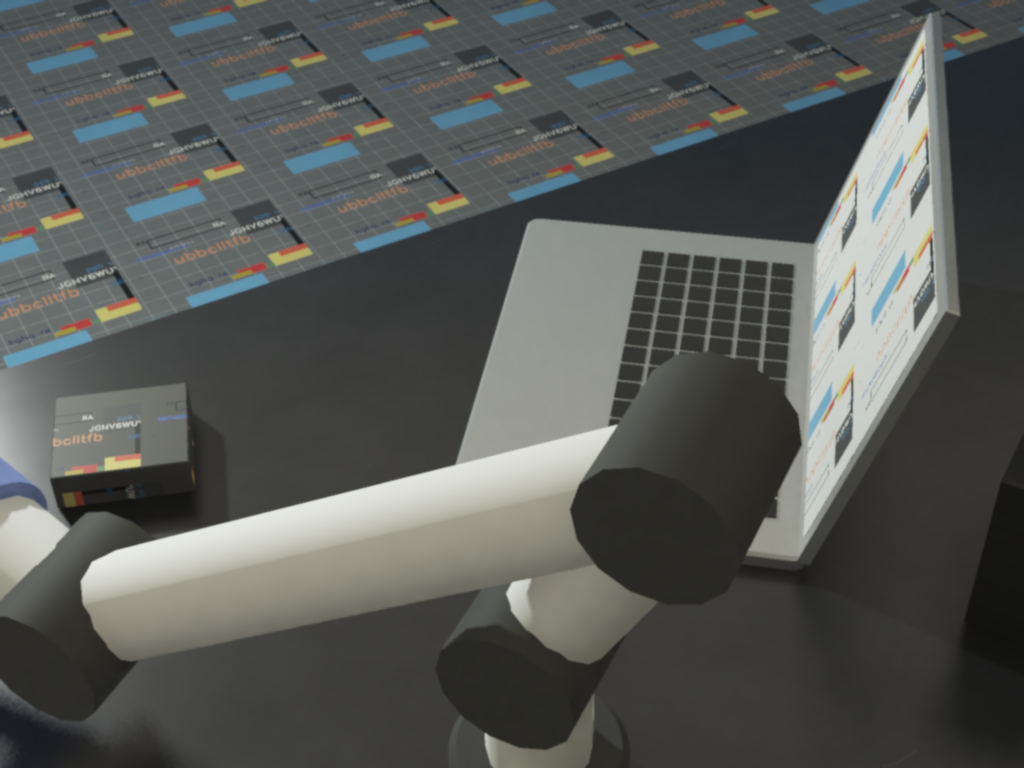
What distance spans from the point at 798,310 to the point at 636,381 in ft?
0.462

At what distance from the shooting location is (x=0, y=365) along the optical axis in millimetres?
2174

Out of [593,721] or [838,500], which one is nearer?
[593,721]

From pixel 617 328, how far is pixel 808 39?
192.8 cm

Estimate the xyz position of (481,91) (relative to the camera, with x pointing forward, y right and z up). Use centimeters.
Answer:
(273.4, -5.3, 51.0)

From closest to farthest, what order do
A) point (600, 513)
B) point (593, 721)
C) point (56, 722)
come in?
point (600, 513)
point (593, 721)
point (56, 722)

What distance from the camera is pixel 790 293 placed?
1.119 m

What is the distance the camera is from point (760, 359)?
1.064 metres

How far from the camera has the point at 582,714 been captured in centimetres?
75.3

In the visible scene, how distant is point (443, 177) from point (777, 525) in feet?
5.442

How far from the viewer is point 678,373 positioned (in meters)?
0.635

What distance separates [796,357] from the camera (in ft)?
3.493

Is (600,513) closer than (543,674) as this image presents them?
Yes

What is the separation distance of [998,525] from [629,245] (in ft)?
1.338

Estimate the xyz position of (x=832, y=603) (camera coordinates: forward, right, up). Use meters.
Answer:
(0.912, 0.186, -0.128)

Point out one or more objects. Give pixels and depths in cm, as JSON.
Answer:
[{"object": "box", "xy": [122, 445], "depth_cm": 98.3}]

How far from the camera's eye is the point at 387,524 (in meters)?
0.669

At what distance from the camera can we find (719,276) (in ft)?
3.721
